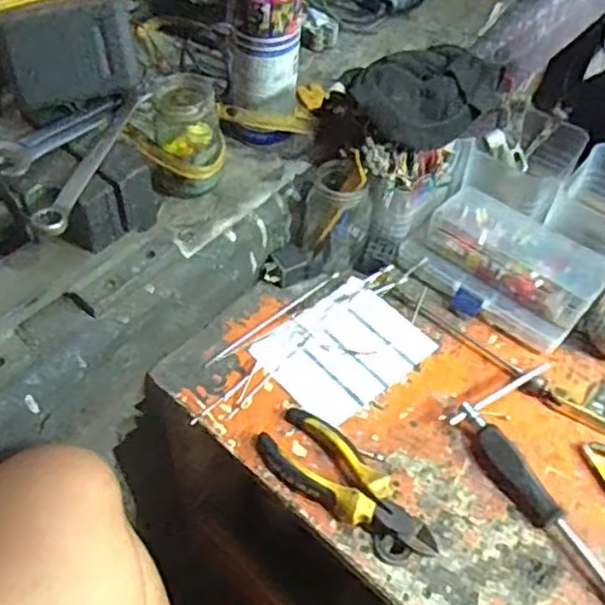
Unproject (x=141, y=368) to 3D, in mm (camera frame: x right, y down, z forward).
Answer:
(-150, 61, 613)

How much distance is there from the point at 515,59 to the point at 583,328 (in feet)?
1.36

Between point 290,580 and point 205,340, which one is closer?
point 205,340

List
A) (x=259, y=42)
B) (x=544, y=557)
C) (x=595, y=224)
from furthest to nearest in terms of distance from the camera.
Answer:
(x=595, y=224) → (x=259, y=42) → (x=544, y=557)

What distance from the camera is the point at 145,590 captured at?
1.728 ft

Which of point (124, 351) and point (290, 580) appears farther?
point (290, 580)

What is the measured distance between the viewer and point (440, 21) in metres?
0.88

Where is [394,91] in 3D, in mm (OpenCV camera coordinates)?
(83, -193, 620)

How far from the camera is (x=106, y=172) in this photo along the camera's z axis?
1.744ft

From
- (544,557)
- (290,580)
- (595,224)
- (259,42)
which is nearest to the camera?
(544,557)

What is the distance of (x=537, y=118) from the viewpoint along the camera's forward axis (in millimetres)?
723

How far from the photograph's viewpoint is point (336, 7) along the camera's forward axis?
2.794ft

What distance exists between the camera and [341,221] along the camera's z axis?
66.4 cm

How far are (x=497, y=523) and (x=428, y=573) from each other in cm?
7.1

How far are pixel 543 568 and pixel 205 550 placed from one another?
45.3 centimetres

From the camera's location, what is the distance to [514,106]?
713 mm

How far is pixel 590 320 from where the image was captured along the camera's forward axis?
0.67 meters

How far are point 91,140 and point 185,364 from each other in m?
0.22

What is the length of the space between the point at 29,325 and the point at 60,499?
14.6 cm

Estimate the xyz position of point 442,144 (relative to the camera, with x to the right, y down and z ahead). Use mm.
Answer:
(129, -149, 643)

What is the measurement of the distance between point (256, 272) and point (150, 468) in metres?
0.28

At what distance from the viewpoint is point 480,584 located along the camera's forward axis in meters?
0.53

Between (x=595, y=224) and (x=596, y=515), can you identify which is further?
(x=595, y=224)
